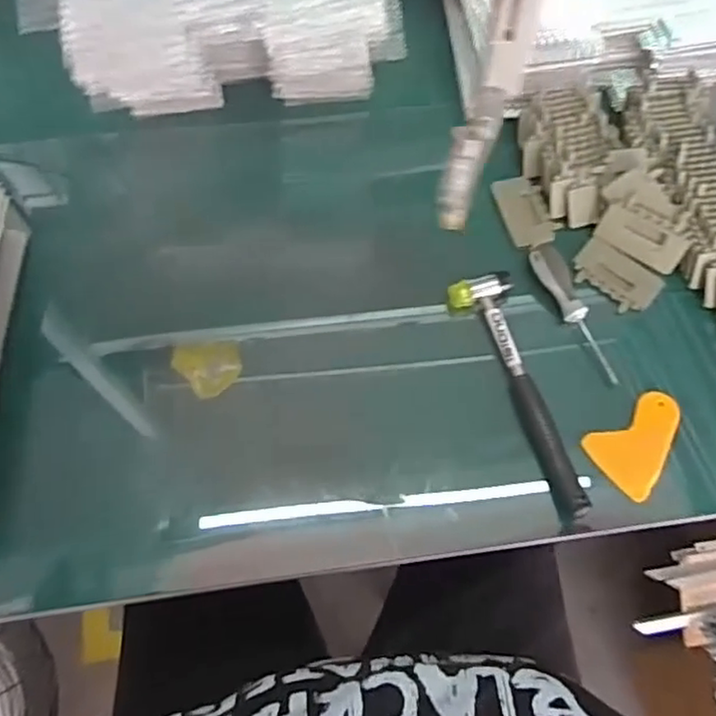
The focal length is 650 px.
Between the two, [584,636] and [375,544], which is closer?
[375,544]

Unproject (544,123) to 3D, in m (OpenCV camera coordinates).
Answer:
(0.198, -0.249, 0.689)

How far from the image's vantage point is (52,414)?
1293 mm

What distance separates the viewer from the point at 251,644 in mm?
818

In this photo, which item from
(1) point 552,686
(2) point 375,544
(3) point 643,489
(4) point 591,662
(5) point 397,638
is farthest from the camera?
(4) point 591,662

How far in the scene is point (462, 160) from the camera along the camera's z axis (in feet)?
0.953

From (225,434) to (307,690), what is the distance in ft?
4.276

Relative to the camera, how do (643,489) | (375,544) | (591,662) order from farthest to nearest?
(591,662), (375,544), (643,489)

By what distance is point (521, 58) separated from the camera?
11.82 inches

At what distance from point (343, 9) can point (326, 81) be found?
0.185 meters

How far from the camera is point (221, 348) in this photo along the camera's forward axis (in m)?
1.124

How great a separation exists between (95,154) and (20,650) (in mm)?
790

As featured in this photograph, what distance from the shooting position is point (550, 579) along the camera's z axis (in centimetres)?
74.2

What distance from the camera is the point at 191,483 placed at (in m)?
1.567

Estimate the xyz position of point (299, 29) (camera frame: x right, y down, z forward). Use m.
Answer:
(-0.050, -0.282, 0.556)

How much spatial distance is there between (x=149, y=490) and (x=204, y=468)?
0.146m

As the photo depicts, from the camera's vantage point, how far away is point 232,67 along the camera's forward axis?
2.342 feet

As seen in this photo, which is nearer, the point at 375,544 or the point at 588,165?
the point at 588,165

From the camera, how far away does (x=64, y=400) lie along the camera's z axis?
1315 mm

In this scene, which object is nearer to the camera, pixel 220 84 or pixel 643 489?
pixel 643 489

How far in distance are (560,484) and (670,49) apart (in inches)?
18.33

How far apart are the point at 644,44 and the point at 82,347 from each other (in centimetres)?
88.7

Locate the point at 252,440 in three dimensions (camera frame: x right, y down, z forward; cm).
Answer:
(-26.7, 20.9, 163.2)
